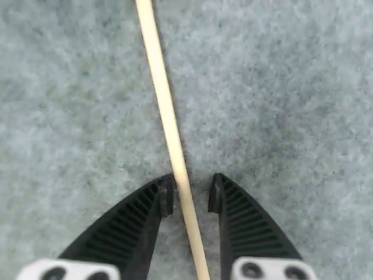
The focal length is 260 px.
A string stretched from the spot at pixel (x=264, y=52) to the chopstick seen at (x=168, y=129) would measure 56 mm.
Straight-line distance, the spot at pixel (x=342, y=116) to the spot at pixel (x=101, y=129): 118 mm.
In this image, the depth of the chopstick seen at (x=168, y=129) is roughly 113 mm.
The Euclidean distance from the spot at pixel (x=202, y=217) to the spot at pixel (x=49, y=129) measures 77 mm.
